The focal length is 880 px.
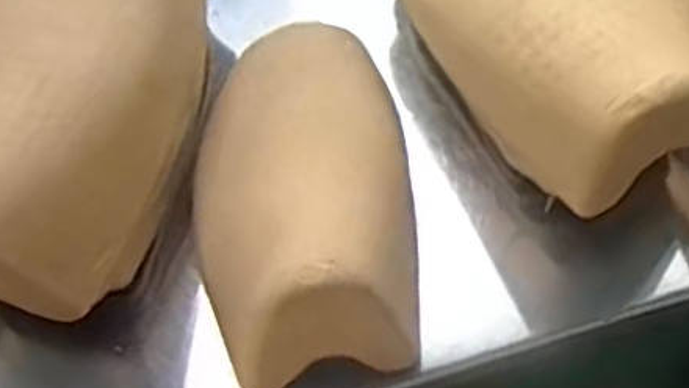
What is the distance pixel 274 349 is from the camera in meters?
0.36

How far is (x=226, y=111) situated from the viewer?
433 millimetres

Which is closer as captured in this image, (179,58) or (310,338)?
(310,338)

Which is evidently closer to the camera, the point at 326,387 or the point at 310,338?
the point at 310,338

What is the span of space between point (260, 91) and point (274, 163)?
0.185 feet

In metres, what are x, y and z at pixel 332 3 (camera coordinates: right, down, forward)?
(-0.006, -0.111, 0.523)

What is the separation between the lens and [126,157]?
15.00 inches

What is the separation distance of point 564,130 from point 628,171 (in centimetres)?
3.8

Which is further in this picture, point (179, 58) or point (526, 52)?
point (179, 58)

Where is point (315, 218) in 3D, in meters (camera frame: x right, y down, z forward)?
(-0.011, 0.010, 0.344)

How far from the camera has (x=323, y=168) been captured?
1.199 feet

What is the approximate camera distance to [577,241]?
484 mm

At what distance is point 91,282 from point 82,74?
3.43 inches

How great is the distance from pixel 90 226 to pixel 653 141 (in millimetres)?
230

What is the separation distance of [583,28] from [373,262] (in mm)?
119

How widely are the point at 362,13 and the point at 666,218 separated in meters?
0.21

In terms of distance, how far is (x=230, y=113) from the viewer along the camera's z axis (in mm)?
428

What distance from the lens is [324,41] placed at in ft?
1.40

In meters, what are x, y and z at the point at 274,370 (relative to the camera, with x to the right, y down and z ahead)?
(-0.029, 0.074, 0.370)

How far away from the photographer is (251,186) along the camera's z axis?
0.38 m

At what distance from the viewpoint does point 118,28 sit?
379 mm
